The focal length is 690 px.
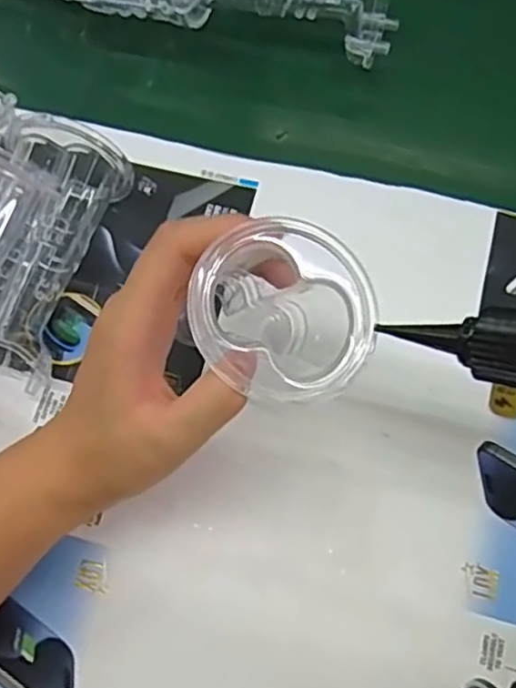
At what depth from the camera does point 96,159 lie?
14.72 inches

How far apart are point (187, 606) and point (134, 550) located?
38mm

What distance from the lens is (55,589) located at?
13.20 inches

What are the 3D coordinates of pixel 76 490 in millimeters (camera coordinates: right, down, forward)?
(-75, 61, 281)

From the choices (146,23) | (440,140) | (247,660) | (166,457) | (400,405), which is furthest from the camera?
(440,140)

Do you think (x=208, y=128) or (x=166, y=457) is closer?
(x=166, y=457)

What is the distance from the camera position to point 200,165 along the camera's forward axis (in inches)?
16.36

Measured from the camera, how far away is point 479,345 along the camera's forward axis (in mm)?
232

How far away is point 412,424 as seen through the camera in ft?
1.205

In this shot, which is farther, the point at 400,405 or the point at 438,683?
the point at 400,405

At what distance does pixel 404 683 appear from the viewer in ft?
1.066

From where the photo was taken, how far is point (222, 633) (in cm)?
32.6

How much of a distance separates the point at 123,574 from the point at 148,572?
0.043ft

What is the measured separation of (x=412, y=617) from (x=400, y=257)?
0.685 feet

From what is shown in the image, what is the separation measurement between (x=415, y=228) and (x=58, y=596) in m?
0.287

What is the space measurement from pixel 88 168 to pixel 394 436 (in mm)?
217

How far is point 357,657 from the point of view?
328mm

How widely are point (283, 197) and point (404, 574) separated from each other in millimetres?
224

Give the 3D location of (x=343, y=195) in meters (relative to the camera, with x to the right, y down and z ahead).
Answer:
(0.051, -0.089, 0.421)

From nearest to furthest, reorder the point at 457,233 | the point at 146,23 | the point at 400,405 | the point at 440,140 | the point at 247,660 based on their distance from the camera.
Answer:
the point at 247,660
the point at 400,405
the point at 457,233
the point at 146,23
the point at 440,140

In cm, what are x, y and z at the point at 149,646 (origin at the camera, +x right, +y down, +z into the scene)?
(-5.1, 14.4, 32.4)

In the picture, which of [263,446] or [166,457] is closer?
[166,457]

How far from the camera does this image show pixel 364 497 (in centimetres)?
35.1
